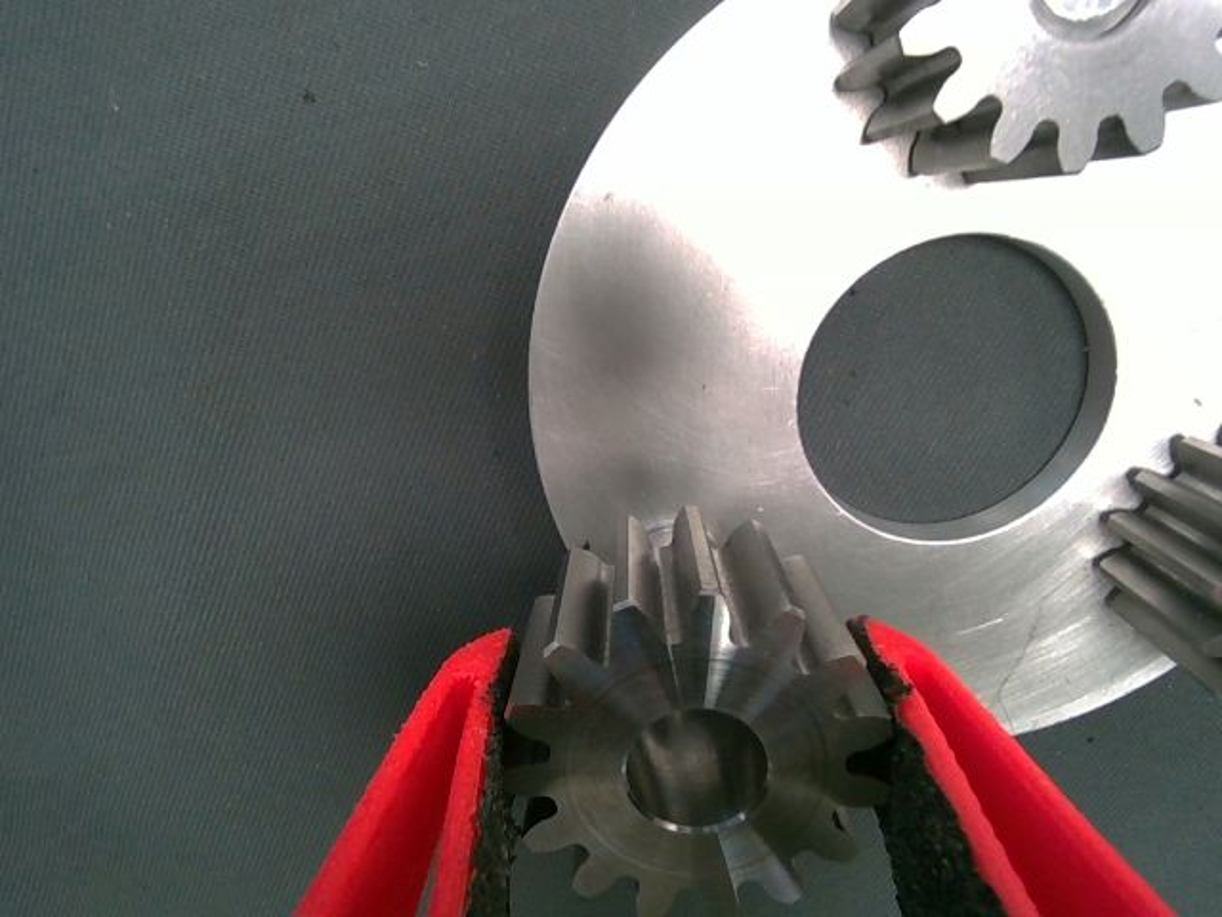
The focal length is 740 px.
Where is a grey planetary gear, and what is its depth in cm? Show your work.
Position in the image: (697, 696)
Edges: (508, 716), (884, 706)
Apparent size = √((884 − 508)² + (716 − 706)²) = 376 px
Physical size ≈ 3.9 cm
Distance = focal length × physical size / apparent size = 740 × 3.9 / 376 = 7.7 cm
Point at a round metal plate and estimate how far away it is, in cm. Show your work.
Position in the image: (732, 205)
Edges: (545, 269), (1169, 433)
Apparent size = √((1169 − 545)² + (433 − 269)²) = 645 px
Physical size ≈ 9.9 cm
Distance = focal length × physical size / apparent size = 740 × 9.9 / 645 = 11.4 cm
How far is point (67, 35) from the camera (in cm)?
10.4
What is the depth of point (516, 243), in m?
0.112
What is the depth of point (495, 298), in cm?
11.5
